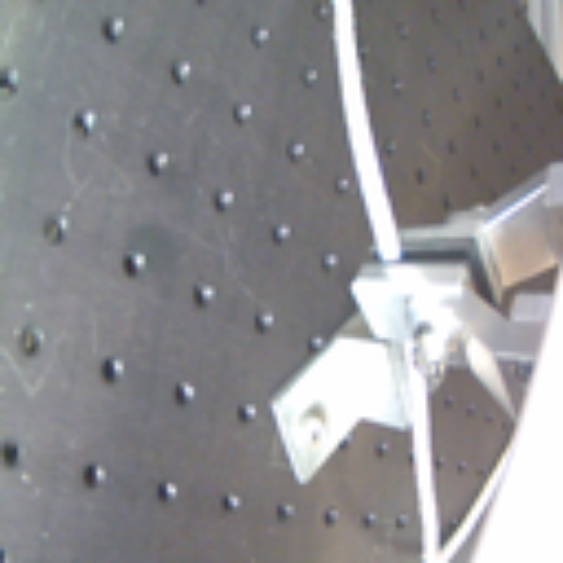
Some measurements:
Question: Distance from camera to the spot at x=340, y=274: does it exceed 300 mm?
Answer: No

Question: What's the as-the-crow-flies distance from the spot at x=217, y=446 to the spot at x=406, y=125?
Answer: 143 mm

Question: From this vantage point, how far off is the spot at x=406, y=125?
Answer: 213 mm

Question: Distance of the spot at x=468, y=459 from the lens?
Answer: 246 mm

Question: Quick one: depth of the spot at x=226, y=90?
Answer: 155 mm

